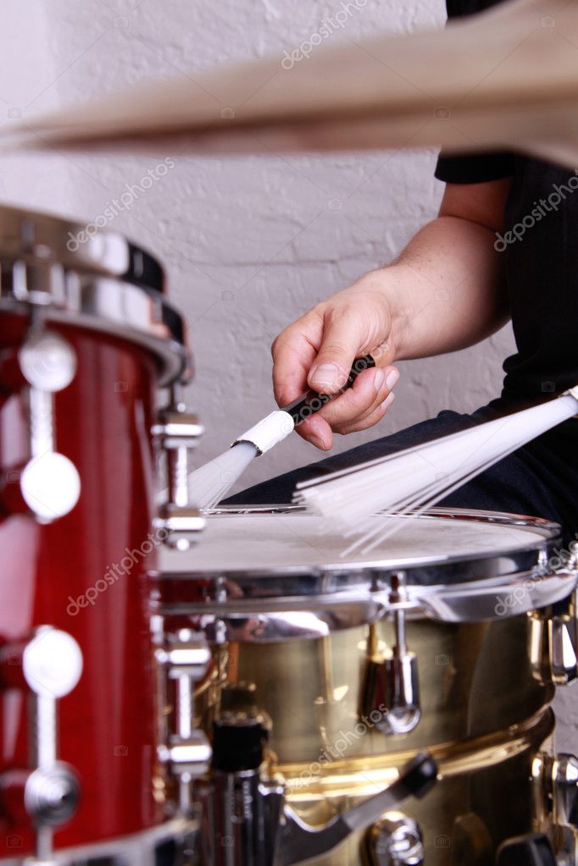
Operator: i need the depth for the second drum brush located at (260, 442)
Robot: Around 1.27 m
